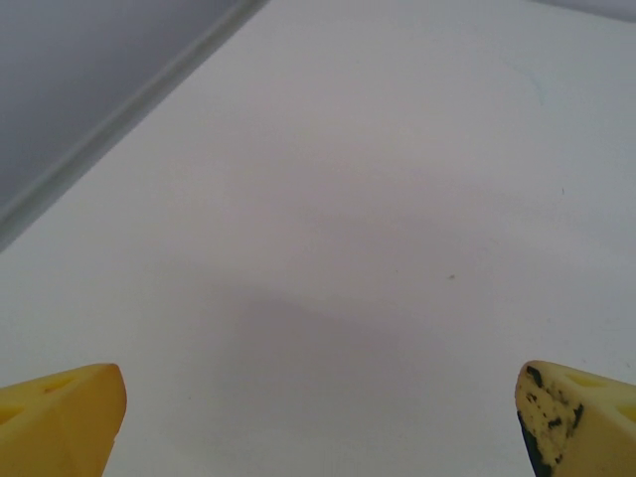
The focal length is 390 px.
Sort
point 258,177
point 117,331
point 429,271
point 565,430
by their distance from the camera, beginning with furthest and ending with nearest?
point 258,177 → point 429,271 → point 117,331 → point 565,430

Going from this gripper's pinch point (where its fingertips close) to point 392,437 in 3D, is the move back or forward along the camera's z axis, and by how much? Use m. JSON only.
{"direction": "forward", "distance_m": 0.079}

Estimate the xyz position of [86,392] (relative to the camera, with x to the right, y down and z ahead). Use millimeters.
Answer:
(-48, 32, 81)

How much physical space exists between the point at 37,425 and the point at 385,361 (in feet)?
0.49

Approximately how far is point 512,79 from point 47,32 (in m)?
0.35

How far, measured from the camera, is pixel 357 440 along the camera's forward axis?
0.17 metres

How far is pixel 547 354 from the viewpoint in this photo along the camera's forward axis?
19.3 centimetres

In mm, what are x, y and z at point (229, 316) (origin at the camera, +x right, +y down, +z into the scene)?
(-44, 40, 202)

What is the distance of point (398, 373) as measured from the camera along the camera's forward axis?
0.615 ft

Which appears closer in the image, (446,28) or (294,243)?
(294,243)

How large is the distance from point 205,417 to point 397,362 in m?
0.09

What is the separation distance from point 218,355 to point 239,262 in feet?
0.17

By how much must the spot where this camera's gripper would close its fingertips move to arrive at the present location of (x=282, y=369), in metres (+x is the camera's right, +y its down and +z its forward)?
(-0.017, 0.028, 0.095)

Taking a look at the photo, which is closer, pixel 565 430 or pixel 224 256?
pixel 565 430

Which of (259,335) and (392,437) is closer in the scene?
(392,437)

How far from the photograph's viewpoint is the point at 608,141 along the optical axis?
0.911 feet

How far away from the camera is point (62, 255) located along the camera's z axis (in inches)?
8.65

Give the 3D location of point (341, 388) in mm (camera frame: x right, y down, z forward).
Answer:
(13, 70, 183)

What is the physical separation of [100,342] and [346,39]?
1.000 feet

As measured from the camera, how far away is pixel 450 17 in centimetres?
36.7

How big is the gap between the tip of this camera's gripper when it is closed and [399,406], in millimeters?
103

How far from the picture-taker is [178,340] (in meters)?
0.19

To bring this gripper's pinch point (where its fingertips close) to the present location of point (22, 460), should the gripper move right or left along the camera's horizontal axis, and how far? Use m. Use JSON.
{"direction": "left", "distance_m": 0.051}

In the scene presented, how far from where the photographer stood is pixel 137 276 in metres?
0.21

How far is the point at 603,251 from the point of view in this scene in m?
0.23

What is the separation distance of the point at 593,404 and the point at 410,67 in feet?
1.01

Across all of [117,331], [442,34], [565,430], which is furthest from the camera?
[442,34]
